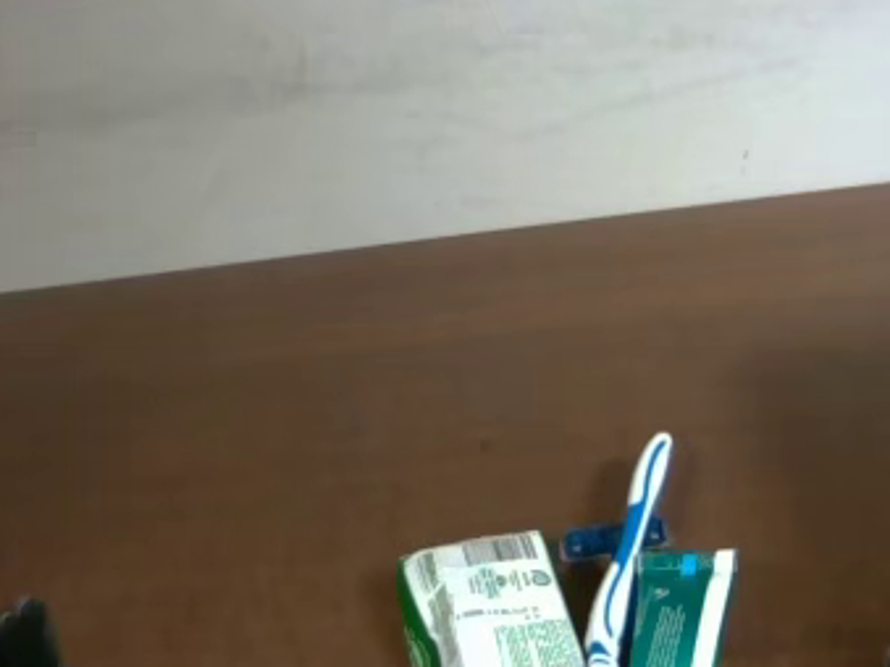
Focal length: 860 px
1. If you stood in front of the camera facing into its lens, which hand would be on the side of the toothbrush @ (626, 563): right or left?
Left
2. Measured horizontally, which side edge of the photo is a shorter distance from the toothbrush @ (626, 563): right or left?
Right
